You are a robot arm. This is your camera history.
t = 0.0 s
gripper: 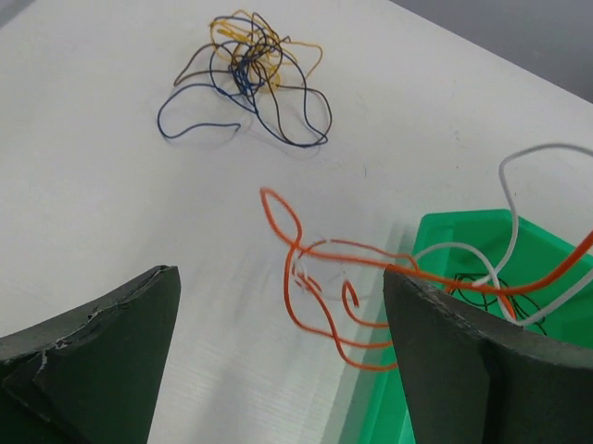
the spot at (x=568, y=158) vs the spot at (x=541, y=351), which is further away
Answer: the spot at (x=568, y=158)
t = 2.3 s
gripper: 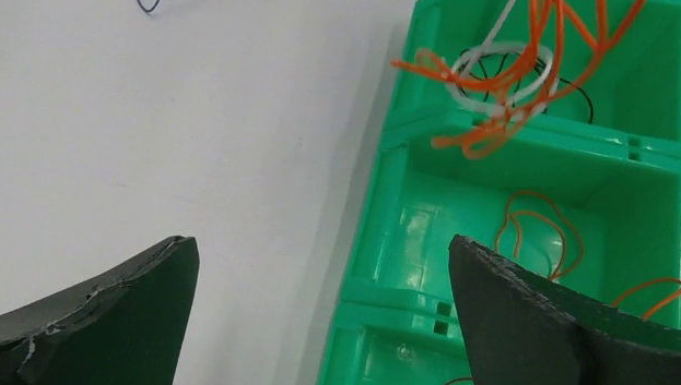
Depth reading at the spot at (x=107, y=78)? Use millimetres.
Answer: around 391 millimetres
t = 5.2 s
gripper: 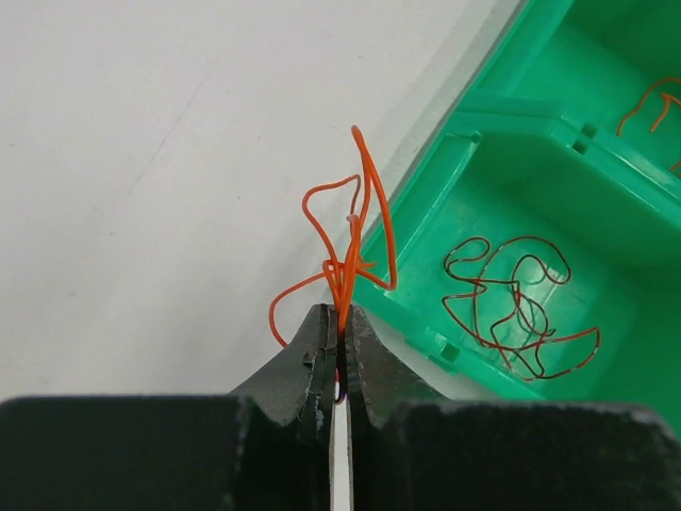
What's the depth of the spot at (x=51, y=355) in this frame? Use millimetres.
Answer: around 267 millimetres
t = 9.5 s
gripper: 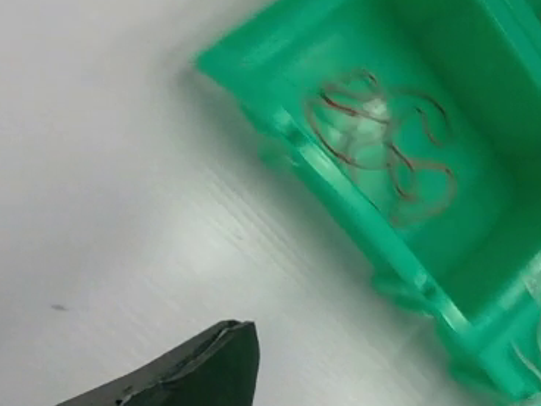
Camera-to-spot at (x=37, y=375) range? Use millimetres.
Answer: around 324 millimetres
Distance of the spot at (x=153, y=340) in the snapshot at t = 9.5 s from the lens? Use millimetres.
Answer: around 332 millimetres
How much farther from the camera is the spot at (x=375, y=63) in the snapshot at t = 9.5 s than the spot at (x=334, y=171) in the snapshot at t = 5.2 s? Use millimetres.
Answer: 70 millimetres
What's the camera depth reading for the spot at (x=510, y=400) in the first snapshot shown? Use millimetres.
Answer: around 67 millimetres
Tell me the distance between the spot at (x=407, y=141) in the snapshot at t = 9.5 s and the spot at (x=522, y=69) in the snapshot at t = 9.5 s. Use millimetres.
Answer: around 83 millimetres
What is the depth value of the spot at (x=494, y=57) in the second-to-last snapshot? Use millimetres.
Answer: around 261 millimetres
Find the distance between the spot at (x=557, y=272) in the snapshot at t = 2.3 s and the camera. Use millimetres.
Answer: around 322 millimetres
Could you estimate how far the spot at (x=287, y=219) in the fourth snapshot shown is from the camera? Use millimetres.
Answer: around 345 millimetres
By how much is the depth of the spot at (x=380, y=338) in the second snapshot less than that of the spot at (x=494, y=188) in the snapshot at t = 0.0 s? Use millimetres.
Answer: 121 millimetres
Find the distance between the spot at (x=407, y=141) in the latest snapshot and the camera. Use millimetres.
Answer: around 355 millimetres
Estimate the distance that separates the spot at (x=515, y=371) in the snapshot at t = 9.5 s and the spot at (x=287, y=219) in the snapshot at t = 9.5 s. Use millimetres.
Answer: around 141 millimetres
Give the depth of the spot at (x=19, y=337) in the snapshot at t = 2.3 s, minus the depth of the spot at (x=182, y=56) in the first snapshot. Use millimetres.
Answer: -320 millimetres
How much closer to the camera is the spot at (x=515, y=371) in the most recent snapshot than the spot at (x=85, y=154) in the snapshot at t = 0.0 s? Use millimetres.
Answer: 42 millimetres
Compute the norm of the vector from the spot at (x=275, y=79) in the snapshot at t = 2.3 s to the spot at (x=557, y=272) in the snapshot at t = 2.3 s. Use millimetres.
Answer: around 255 millimetres
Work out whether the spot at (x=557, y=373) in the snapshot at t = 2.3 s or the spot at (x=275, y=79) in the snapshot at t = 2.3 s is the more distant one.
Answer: the spot at (x=275, y=79) in the snapshot at t = 2.3 s
